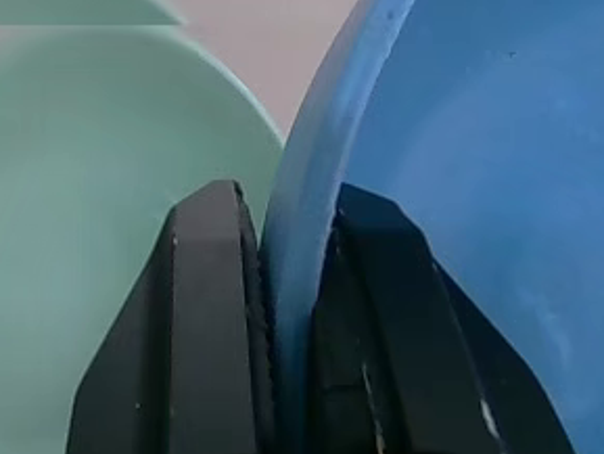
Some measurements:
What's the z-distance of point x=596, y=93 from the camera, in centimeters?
roughly 13.1 cm
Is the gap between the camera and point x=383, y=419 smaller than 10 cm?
yes
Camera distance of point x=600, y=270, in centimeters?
roughly 13.9 cm
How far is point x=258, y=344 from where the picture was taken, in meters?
roughly 0.069 m
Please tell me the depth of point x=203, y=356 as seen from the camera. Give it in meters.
roughly 0.066 m
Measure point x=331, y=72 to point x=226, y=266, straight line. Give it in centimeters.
roughly 2.1 cm
